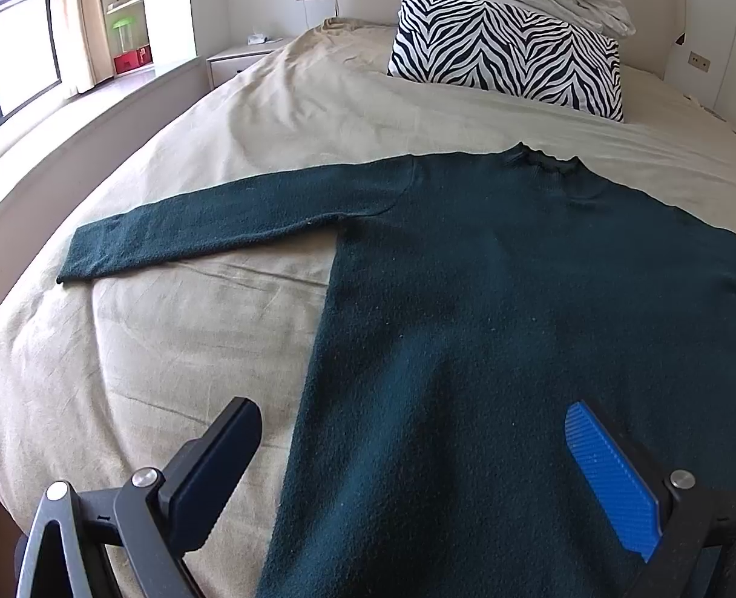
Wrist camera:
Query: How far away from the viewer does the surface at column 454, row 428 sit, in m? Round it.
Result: 0.23
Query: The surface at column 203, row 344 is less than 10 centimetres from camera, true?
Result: no
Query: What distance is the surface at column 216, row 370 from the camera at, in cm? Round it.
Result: 26
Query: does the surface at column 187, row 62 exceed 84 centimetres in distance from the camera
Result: yes
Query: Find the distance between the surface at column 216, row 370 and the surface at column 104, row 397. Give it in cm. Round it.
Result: 11
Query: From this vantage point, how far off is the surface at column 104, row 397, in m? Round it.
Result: 0.24
